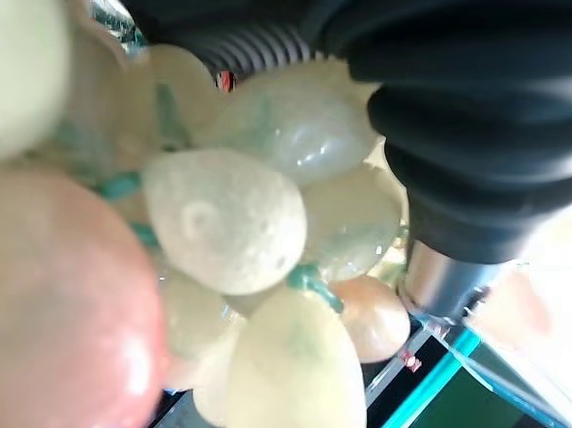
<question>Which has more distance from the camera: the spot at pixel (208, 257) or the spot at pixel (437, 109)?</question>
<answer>Looks like the spot at pixel (208, 257).</answer>
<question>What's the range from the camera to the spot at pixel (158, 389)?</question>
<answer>I'd estimate 7.9 cm.</answer>
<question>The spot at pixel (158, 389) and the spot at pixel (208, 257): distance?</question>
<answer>Roughly 3.9 cm in a straight line.</answer>
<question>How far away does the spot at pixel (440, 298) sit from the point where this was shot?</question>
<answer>About 8.2 cm from the camera.</answer>
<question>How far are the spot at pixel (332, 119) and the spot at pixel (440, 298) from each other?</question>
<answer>That's roughly 5.6 cm.</answer>
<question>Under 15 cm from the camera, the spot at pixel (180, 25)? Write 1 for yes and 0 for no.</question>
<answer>1</answer>
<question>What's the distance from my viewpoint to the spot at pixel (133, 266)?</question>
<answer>Maybe 7.2 cm.</answer>
